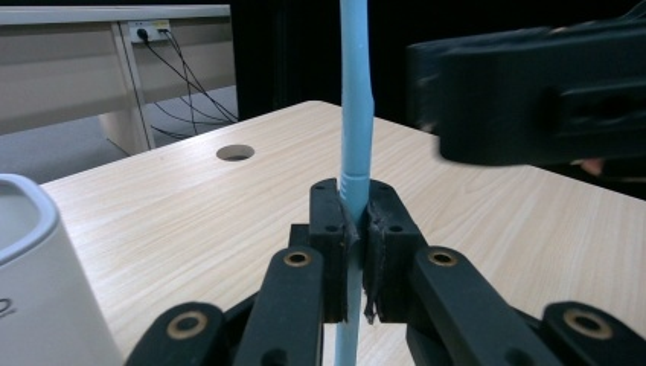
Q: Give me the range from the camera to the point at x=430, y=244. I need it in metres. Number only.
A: 0.300
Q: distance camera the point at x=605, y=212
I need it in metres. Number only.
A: 0.356
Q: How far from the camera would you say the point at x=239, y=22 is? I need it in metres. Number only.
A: 1.277
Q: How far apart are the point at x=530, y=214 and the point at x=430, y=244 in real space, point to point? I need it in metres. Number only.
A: 0.134
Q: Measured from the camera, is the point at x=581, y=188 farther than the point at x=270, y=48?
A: No
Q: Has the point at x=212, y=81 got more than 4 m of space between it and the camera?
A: No
